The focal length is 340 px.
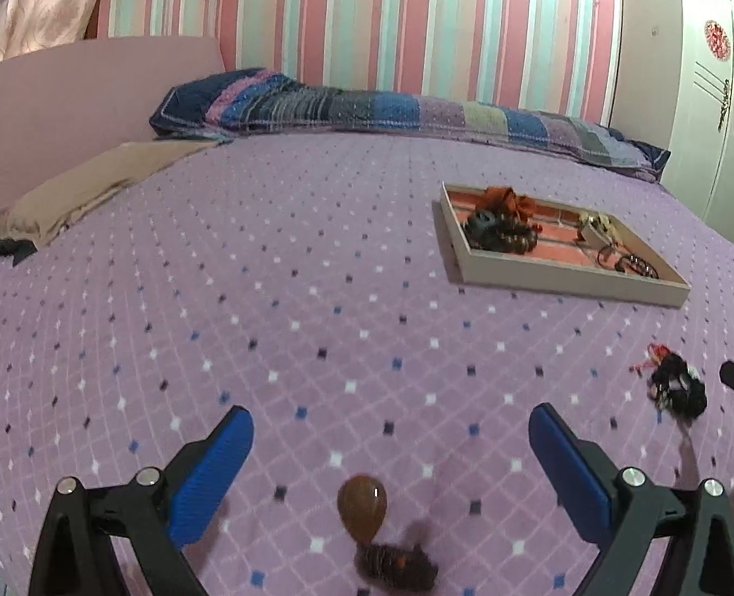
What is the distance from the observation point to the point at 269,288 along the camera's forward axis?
29.6 cm

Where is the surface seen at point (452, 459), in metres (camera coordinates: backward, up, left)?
(-0.170, -0.091, -0.047)

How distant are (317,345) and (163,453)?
0.133 metres

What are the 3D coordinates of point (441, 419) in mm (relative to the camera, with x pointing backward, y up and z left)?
(-192, -74, -45)

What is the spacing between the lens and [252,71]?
1.379 meters

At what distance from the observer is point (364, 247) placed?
0.372m

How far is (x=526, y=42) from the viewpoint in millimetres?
1242

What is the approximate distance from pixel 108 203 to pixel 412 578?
812mm

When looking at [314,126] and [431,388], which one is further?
[314,126]

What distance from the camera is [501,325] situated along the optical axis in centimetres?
26.5

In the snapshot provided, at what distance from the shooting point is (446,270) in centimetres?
33.5

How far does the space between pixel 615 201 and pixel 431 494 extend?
0.860 m

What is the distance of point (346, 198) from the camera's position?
0.503 meters

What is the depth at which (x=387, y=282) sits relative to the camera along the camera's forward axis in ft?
1.029

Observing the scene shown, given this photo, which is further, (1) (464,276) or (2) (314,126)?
(2) (314,126)

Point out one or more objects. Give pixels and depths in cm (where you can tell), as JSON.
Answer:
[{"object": "beige cloth", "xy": [94, 183]}, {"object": "white tray", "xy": [562, 279], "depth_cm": 29.9}]

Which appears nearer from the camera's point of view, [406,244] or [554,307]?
[554,307]

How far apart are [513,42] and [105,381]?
2.006m
